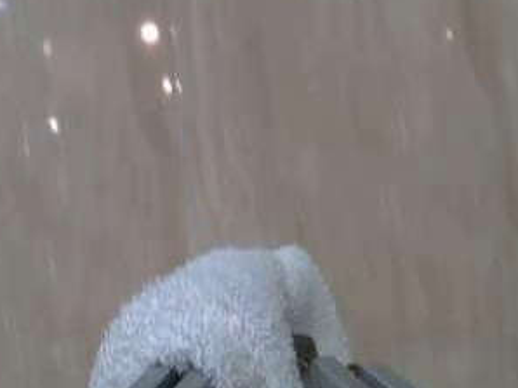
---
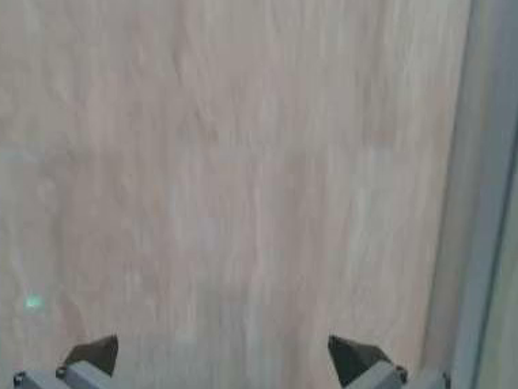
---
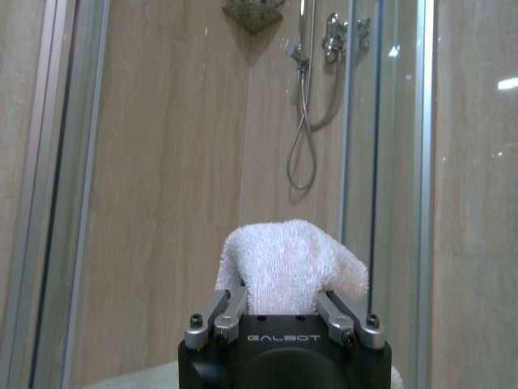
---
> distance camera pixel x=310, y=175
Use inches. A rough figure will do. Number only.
44
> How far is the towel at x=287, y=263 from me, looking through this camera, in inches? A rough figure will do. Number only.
8
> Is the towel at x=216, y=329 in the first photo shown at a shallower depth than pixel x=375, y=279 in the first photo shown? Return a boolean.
true
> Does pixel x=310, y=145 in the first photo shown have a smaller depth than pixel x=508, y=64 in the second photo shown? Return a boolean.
true
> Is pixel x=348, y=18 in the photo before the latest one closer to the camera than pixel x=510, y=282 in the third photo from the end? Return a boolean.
false
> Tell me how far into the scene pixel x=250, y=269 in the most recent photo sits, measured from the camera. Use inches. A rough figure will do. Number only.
8
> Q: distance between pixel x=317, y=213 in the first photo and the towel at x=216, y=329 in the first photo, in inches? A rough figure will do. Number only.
6
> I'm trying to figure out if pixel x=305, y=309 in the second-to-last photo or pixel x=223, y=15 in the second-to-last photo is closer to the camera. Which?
pixel x=223, y=15 in the second-to-last photo
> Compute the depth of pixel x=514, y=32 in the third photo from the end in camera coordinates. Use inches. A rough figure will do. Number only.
13
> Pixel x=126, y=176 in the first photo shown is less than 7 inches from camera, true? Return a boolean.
false
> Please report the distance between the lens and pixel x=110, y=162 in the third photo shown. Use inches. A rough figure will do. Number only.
38
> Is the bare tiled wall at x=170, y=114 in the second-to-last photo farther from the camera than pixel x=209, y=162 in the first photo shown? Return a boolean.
true
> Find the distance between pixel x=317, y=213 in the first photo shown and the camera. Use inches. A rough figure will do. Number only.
13
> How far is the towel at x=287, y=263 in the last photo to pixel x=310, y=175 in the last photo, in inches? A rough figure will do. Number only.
37
